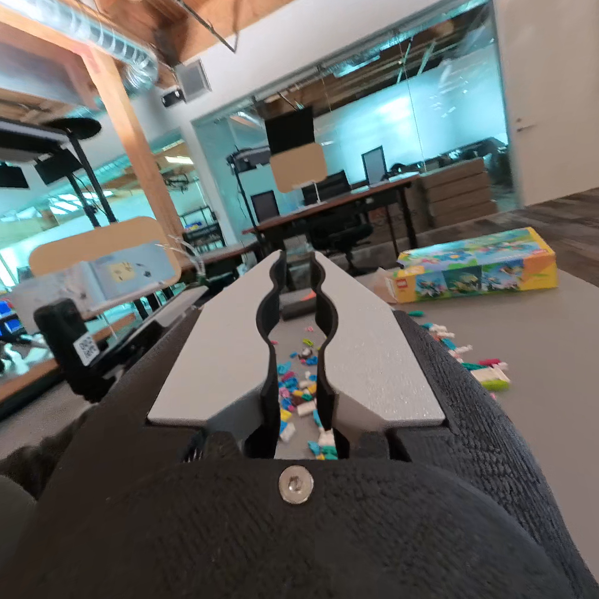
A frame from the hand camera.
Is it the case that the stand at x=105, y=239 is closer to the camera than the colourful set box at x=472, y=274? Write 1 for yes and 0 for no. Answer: 0
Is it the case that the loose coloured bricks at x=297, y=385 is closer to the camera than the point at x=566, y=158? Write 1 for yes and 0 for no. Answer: 1
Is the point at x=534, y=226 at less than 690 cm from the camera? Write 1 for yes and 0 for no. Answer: 1
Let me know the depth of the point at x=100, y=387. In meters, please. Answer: 0.352 m
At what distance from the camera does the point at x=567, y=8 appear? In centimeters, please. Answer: 276.1 cm
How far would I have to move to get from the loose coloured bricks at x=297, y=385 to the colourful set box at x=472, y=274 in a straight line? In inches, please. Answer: 14.6 in
